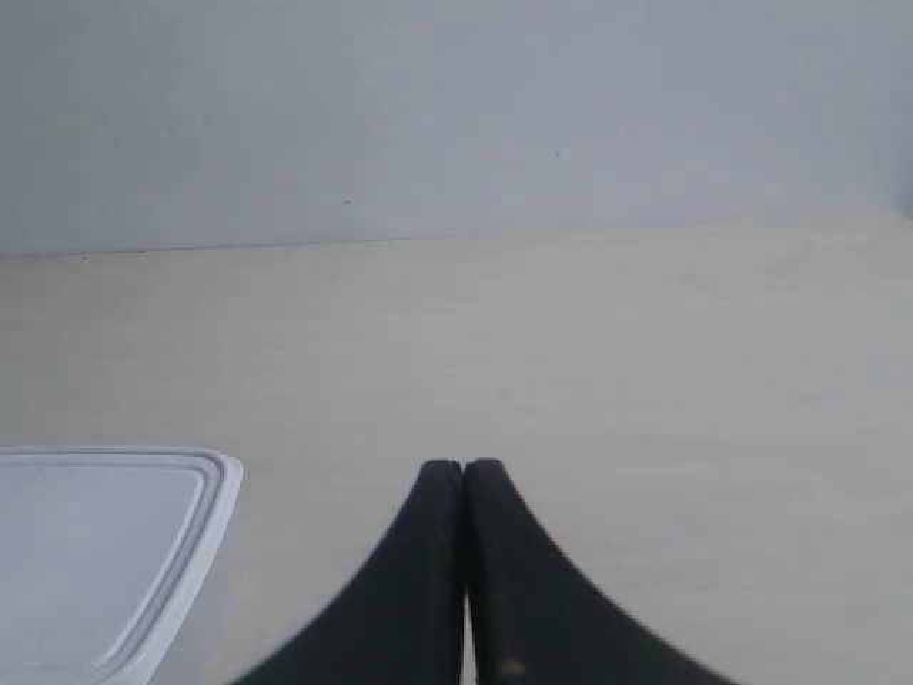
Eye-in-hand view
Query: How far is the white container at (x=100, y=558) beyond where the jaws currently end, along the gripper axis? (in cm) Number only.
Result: 14
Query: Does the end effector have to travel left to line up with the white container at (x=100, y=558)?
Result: Yep
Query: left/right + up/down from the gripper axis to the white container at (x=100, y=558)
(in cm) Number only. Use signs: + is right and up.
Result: [-15, -12]
